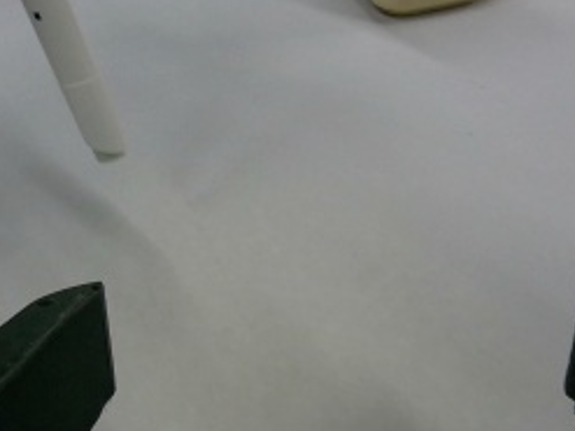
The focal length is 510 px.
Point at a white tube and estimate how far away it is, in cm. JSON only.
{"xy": [71, 64], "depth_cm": 15.9}
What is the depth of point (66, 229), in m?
0.208
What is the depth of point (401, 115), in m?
0.239
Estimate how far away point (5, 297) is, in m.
0.188
